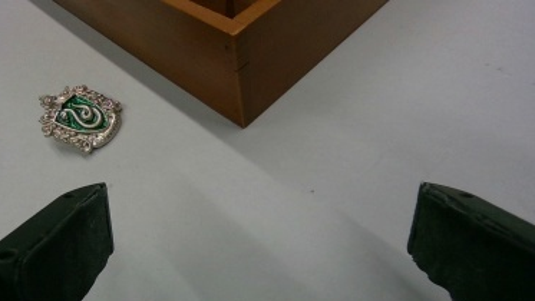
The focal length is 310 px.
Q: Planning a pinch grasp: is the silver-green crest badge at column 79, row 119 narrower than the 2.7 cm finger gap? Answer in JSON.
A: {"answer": false}
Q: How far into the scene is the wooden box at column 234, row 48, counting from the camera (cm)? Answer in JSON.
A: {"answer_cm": 10.8}
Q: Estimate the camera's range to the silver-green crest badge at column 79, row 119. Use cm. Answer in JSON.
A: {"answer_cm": 14.9}
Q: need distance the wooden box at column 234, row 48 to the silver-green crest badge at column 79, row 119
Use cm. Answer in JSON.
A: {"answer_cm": 8.6}
